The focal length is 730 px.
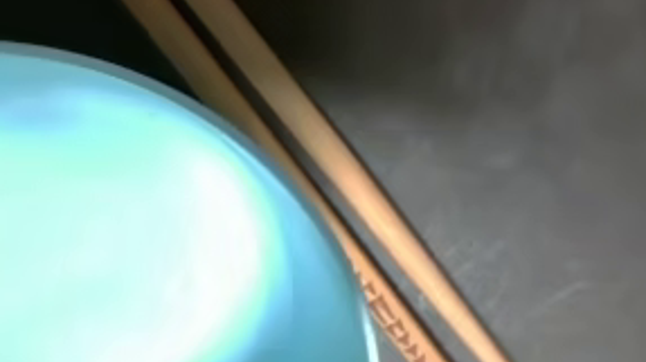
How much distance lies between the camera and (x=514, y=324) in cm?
17.0

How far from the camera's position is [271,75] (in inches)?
5.69

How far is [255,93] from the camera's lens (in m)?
0.147

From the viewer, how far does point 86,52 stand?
0.466 ft

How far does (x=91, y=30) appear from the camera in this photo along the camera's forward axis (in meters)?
0.141

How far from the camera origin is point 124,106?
0.466 feet

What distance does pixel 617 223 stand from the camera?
16.5cm

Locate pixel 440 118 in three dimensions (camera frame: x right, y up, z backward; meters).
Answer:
(0.024, 0.013, -0.153)

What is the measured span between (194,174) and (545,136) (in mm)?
74

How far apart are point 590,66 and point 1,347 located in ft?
0.454

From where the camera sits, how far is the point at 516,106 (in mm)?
155

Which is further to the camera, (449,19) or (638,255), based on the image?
(638,255)

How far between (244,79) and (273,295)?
0.046m

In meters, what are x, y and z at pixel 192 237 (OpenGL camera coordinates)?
(-0.027, -0.012, -0.153)

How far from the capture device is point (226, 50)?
14.2 centimetres

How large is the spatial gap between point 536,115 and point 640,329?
0.060 metres

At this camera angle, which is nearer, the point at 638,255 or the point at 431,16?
the point at 431,16

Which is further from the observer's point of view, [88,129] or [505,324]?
[505,324]

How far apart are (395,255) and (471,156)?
2.7 cm

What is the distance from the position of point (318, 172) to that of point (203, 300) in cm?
3.7

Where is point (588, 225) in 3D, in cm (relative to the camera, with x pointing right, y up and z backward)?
(5.9, -1.0, -16.4)
